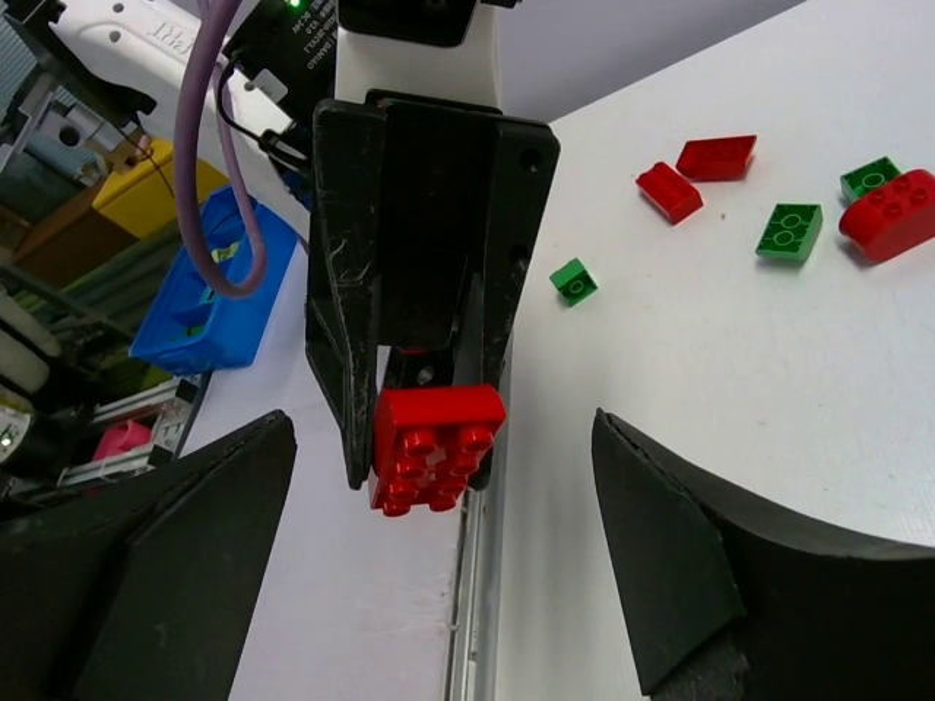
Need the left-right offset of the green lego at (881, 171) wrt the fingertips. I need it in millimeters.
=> right: 310
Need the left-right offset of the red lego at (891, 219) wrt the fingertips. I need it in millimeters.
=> right: 286
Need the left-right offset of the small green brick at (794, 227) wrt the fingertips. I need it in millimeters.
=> right: 252
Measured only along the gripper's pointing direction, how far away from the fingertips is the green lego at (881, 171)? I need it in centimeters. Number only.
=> 29.2
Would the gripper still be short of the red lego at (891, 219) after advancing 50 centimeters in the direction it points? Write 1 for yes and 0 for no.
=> 0
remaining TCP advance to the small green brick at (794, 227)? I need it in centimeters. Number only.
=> 26.9
